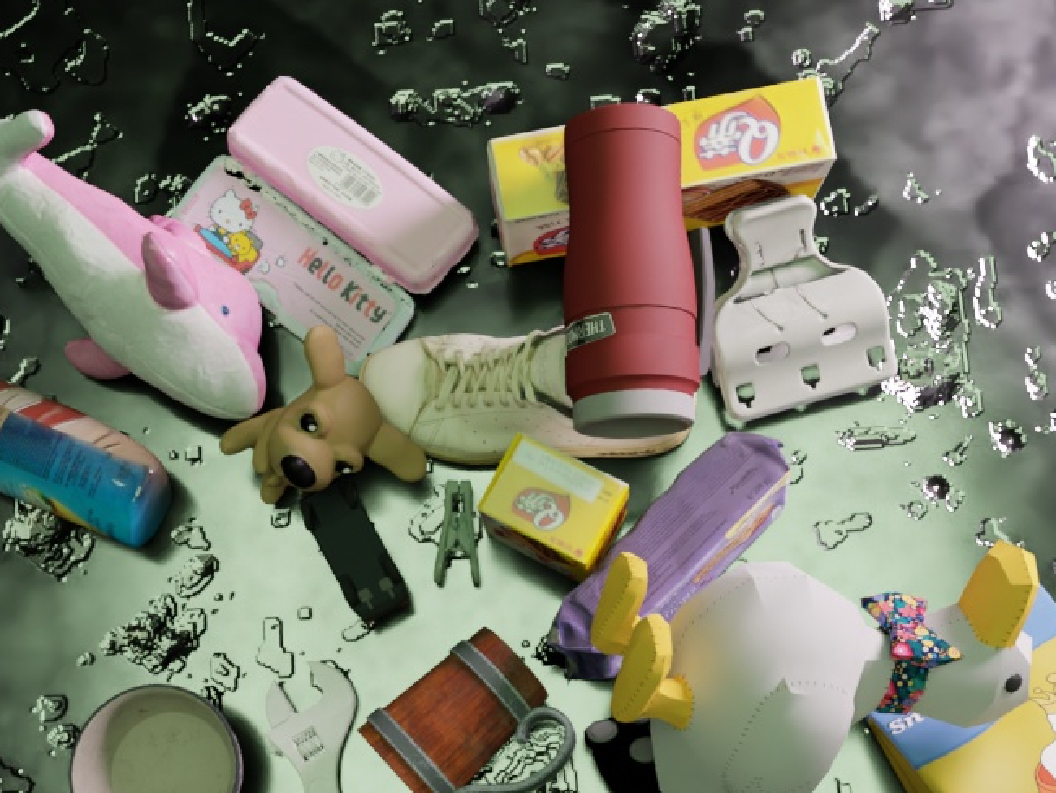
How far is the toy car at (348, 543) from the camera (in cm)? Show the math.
Opposite edges: (320, 489), (388, 621)
True span across the line of sight ≈ 10.5 cm
Span in pixels = √((388 − 320)² + (621 − 489)²) = 148 px
Focal length ≈ 1490 px
Depth = focal length × true span ÷ span in pixels = 1490 × 10.5 ÷ 148 = 105.7 cm
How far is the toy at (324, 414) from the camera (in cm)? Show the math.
Opposite edges: (307, 332), (421, 481)
True span across the line of sight ≈ 13.0 cm
Span in pixels = √((421 − 307)² + (481 − 332)²) = 188 px
Depth = focal length × true span ÷ span in pixels = 1490 × 13.0 ÷ 188 = 103.0 cm
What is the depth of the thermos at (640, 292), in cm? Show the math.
Opposite edges: (625, 104), (636, 438)
True span across the line of sight ≈ 21.5 cm
Span in pixels = √((636 − 625)² + (438 − 104)²) = 334 px
Depth = focal length × true span ÷ span in pixels = 1490 × 21.5 ÷ 334 = 95.9 cm
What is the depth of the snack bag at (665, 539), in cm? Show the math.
Opposite edges: (556, 663), (778, 441)
True span across the line of sight ≈ 21.2 cm
Span in pixels = √((778 − 556)² + (663 − 441)²) = 314 px
Depth = focal length × true span ÷ span in pixels = 1490 × 21.2 ÷ 314 = 100.6 cm
